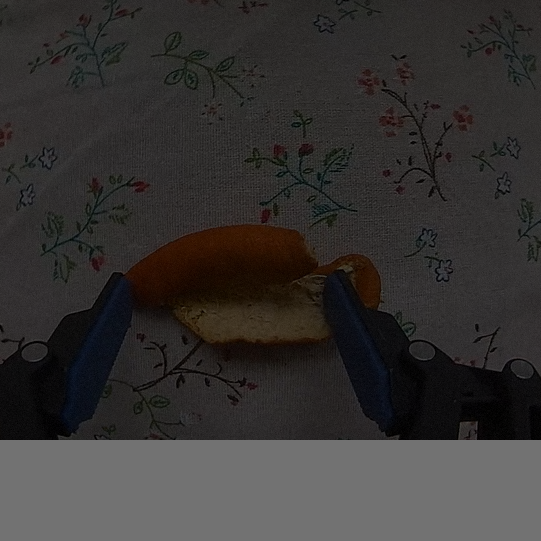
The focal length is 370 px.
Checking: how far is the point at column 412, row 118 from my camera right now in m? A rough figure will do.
0.13 m.
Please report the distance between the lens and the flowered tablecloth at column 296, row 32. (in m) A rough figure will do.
0.13 m.
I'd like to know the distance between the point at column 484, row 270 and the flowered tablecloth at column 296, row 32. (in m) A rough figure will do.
0.12 m.
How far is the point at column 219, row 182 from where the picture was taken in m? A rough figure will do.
0.13 m.
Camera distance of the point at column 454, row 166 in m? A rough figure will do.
0.13 m.
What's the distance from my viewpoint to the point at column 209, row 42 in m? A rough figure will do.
0.13 m.
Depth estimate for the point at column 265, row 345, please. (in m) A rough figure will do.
0.13 m.
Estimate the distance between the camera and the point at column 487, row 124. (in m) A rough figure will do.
0.14 m.
